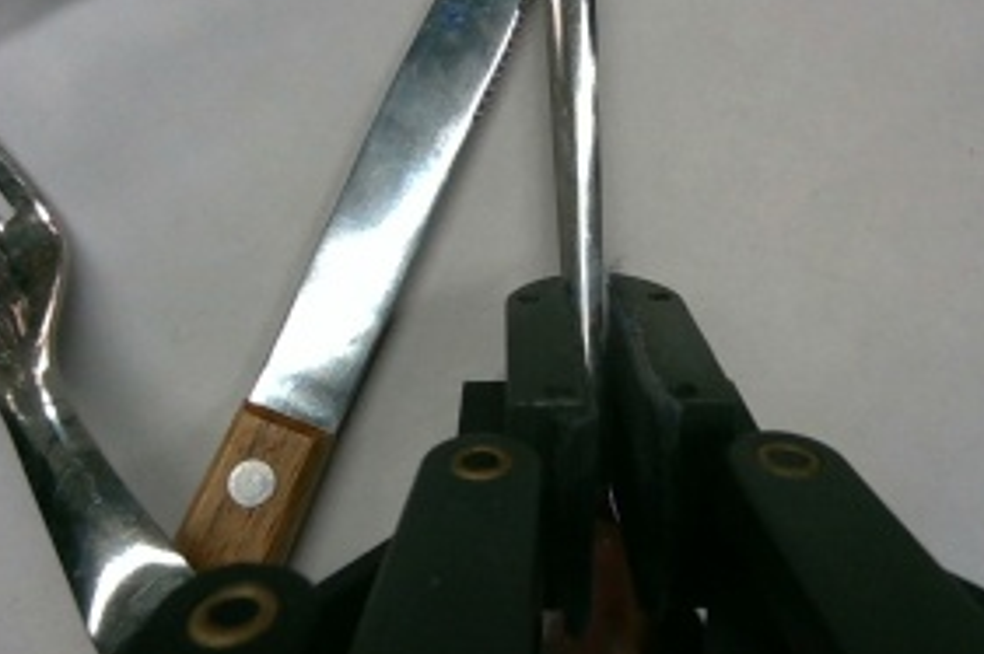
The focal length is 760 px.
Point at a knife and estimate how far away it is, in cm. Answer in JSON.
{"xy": [250, 505], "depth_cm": 9.8}
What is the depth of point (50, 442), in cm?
9.6
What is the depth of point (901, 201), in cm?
13.0
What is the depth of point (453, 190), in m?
0.122
